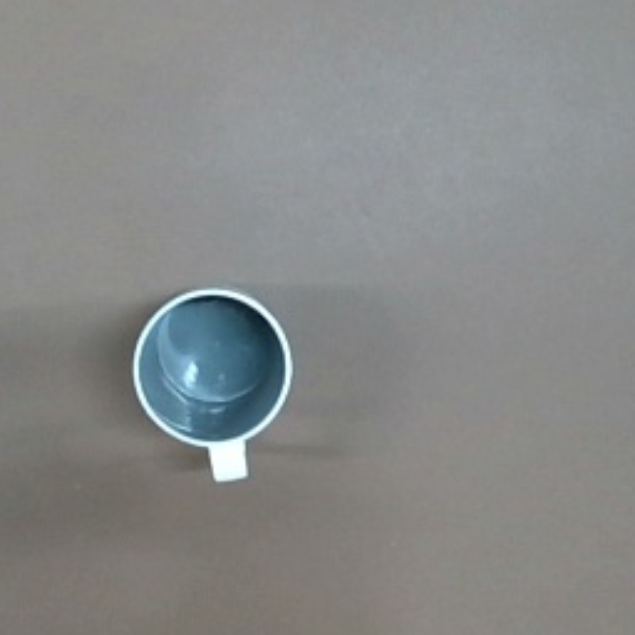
Does a 0.14 meters opening suffice to grasp the cup at (214, 360) across its width? True or false?
Answer: True
Tell me how far into the scene the cup at (214, 360) sits, measured from the camera. I need it in m.
Answer: 0.598 meters
